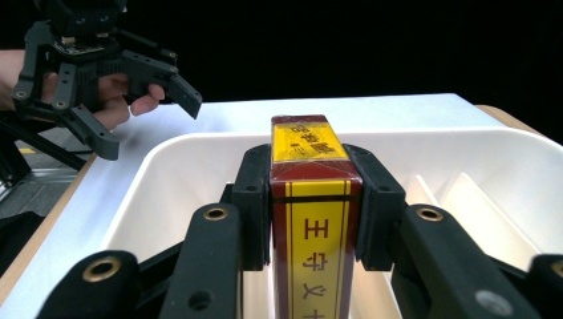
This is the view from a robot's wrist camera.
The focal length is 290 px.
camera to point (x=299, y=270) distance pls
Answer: 8.8 cm
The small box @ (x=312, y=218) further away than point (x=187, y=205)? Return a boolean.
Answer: false
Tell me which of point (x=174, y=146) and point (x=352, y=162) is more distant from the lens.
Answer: point (x=174, y=146)
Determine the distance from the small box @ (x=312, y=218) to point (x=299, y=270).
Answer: 2.0 cm
